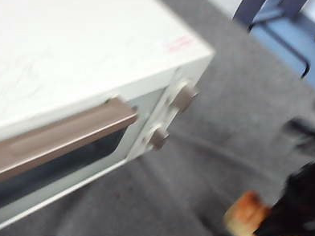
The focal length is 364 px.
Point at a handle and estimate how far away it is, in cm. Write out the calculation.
Position in the image: (55, 138)
Edge pixels: (50, 123), (61, 155)
Size in the image = sqrt((61 - 50)^2 + (155 - 123)^2) = 34 px
Actual size ≈ 2.6 cm
Distance = focal length * actual size / size in the image = 364 * 2.6 / 34 = 27.8 cm
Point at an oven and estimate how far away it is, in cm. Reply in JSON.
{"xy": [18, 69], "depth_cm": 27.7}
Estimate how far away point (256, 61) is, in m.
0.868
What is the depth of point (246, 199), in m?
0.496
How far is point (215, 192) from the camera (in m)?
0.562
